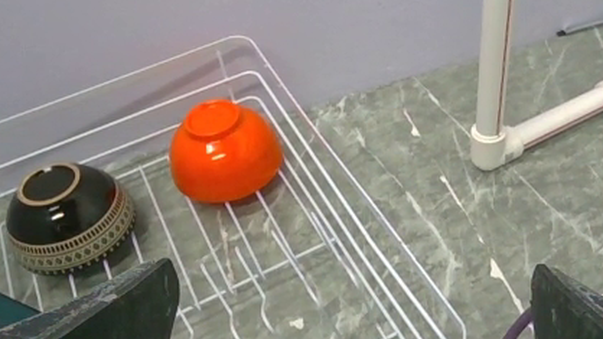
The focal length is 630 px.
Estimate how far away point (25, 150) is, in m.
0.63
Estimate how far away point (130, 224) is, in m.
0.58
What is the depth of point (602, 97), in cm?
65.0
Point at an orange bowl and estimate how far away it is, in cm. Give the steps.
Pixel: (224, 156)
Edges: (175, 135), (274, 175)
Size in the image = √((274 - 175)² + (175 - 135)²) = 107 px
Physical size ≈ 9.9 cm
Distance = focal length · physical size / size in the image = 630 · 9.9 / 107 = 58.3 cm
